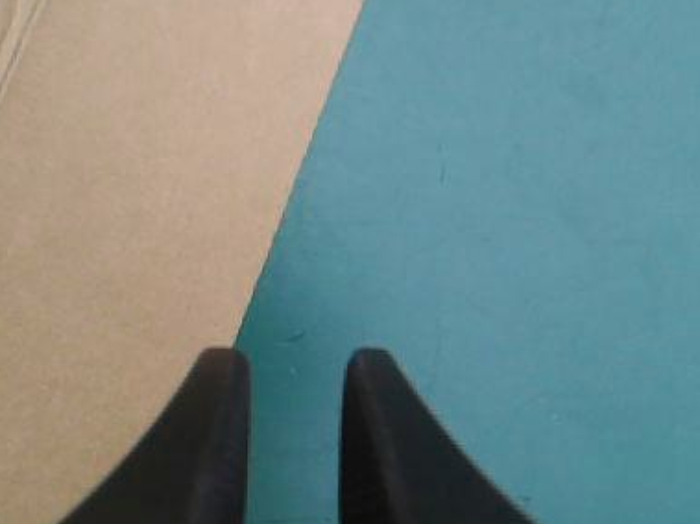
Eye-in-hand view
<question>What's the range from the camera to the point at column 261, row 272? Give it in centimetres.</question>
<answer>Roughly 29.1 cm from the viewpoint.</answer>
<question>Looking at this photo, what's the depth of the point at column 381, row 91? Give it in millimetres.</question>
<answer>Somewhere near 297 mm.</answer>
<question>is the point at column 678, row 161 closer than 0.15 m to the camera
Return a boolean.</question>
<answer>False</answer>
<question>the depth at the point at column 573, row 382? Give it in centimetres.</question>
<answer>Somewhere near 30.4 cm.</answer>
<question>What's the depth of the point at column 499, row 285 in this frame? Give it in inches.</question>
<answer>It's 11.9 in away.</answer>
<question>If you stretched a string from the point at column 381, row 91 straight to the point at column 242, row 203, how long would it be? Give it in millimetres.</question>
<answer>About 59 mm apart.</answer>
